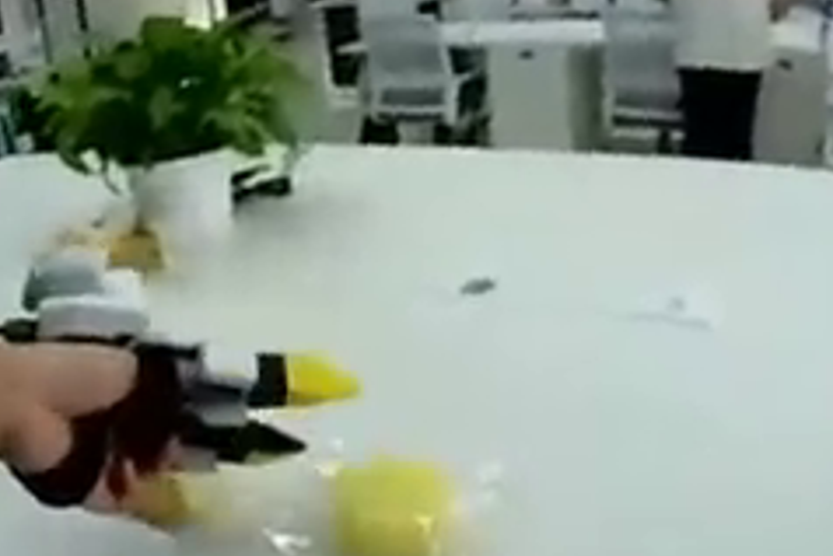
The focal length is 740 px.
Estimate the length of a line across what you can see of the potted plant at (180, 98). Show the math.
Real size ~ 26.4 cm
Edges: (114, 181), (237, 28)
Apparent size = sqrt((237 - 114)**2 + (181 - 28)**2) = 196 px
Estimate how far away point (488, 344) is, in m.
0.671
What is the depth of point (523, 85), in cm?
329.1
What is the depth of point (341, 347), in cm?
69.6
